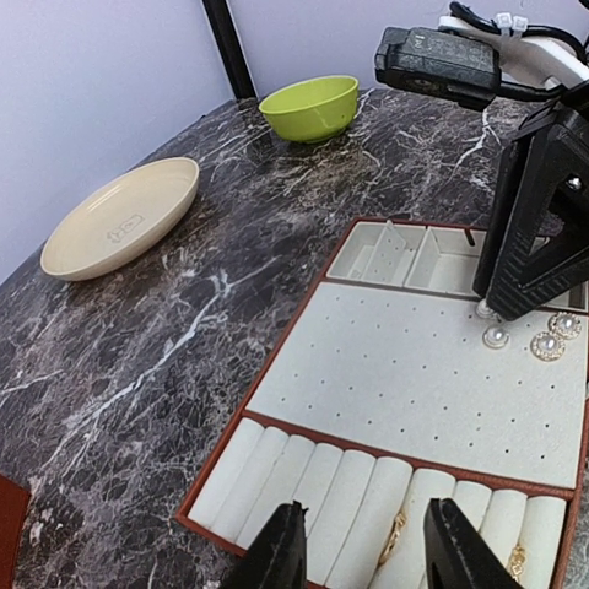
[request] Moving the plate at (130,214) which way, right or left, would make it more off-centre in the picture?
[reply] left
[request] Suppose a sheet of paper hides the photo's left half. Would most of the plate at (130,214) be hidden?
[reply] yes
